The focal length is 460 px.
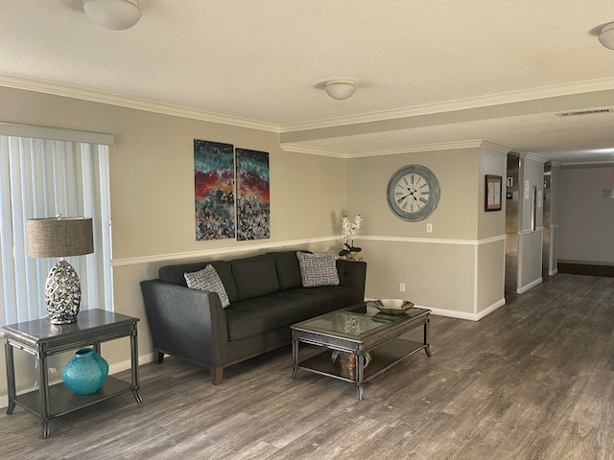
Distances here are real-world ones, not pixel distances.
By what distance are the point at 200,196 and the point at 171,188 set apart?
348mm

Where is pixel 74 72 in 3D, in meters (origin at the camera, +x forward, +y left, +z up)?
(3.15, 1.60, 1.09)

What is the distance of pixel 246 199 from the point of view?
16.6 feet

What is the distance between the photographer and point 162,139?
167 inches

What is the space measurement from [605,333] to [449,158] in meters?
2.60

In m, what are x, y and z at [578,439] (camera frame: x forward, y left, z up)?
(2.81, -1.66, -1.29)

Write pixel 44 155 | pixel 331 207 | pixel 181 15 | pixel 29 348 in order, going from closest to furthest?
1. pixel 181 15
2. pixel 29 348
3. pixel 44 155
4. pixel 331 207

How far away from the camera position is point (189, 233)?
177 inches

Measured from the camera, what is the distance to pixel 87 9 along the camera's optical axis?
2018 mm

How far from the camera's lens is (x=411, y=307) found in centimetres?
419

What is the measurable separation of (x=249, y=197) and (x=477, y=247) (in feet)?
9.19

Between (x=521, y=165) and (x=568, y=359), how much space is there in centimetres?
363

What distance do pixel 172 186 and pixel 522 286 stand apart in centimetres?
567

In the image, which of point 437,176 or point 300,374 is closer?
point 300,374

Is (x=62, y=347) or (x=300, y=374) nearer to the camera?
(x=62, y=347)

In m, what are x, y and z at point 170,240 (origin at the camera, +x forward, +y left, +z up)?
(4.33, 1.29, -0.10)

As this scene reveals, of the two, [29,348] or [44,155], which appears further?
[44,155]

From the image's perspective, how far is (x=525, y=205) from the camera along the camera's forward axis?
7.21 m

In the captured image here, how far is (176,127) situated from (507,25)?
302 centimetres

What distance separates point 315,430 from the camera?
2957 millimetres

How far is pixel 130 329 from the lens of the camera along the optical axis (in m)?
3.29

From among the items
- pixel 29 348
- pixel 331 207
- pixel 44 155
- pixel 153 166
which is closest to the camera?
pixel 29 348

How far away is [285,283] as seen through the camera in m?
5.03
